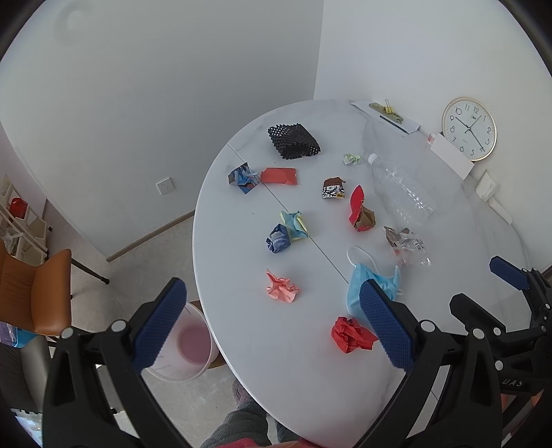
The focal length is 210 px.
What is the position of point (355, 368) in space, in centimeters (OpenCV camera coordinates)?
(13.7, 23.6, 26.8)

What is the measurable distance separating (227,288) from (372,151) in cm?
57.2

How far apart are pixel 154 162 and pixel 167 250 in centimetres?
56.3

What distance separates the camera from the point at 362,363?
0.895 feet

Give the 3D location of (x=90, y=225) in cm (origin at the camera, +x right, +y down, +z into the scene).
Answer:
(-104.6, 0.7, 89.3)

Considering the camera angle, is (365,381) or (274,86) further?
(274,86)

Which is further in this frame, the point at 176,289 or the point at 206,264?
the point at 206,264

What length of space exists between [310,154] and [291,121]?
0.204 m

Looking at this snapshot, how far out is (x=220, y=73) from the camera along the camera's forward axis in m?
0.788

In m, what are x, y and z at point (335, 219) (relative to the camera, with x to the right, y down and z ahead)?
(0.134, -0.010, 0.435)

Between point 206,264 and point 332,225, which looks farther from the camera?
point 332,225

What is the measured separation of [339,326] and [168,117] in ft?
3.334

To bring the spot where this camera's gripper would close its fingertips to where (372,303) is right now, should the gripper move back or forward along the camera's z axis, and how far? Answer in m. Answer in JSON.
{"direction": "back", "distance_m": 0.033}

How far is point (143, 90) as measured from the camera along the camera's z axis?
63.6 cm

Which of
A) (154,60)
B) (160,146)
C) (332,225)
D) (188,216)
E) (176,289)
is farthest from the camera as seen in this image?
(188,216)

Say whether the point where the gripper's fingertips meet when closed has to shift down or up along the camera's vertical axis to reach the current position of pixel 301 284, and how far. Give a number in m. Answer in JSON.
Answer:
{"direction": "down", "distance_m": 0.070}

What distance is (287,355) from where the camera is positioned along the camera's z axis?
287 mm

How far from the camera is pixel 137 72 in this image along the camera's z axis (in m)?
0.559

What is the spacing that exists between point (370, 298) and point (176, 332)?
75.6 centimetres

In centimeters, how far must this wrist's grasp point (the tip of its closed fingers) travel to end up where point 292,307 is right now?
22.9

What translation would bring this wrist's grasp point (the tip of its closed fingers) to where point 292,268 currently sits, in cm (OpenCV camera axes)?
(3.6, 4.3, 24.2)

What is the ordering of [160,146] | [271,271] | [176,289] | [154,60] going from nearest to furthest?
1. [176,289]
2. [271,271]
3. [154,60]
4. [160,146]

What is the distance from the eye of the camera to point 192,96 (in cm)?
80.2

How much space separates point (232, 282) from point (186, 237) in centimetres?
103.9

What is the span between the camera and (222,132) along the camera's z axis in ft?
3.452

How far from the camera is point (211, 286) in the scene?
0.350 meters

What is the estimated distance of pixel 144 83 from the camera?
24.29 inches
